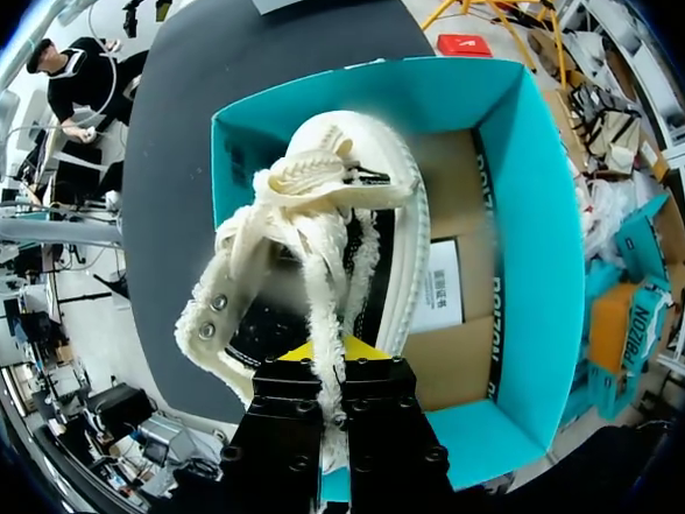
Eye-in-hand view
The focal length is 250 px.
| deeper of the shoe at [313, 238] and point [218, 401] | Point [218, 401]. |
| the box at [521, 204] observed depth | 20.0 cm. |
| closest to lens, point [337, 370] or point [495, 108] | Point [337, 370]. |
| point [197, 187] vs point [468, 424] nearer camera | Point [468, 424]. |
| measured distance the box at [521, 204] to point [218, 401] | 54.2 cm. |
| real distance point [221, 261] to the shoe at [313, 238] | 4.5 cm. |
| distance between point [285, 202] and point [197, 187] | 33.3 cm. |
